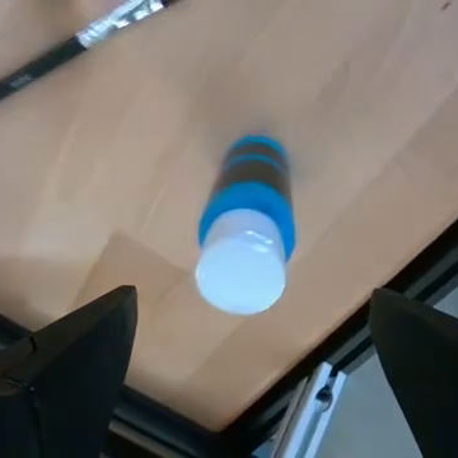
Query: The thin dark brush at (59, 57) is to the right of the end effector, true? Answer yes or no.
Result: no
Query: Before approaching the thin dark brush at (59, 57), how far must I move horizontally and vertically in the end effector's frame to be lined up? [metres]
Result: left by 0.083 m; up by 0.067 m
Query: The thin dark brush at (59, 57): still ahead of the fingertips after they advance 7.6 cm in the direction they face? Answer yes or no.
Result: yes
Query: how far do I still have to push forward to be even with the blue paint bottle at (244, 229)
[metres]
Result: 0.017 m
